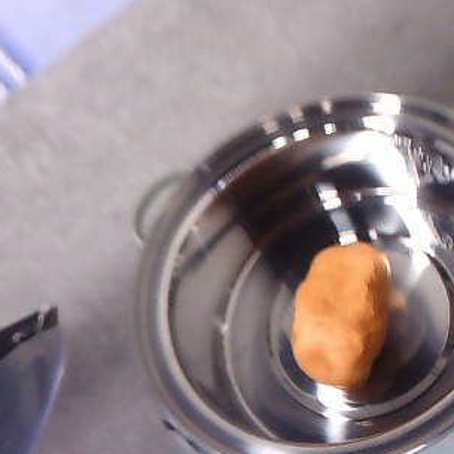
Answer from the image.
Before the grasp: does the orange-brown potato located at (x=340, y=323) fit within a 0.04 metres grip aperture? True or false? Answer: false
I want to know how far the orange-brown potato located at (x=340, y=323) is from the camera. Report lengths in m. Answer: Close to 0.386 metres.
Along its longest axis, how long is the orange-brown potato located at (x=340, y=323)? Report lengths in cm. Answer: Around 8.4 centimetres long.
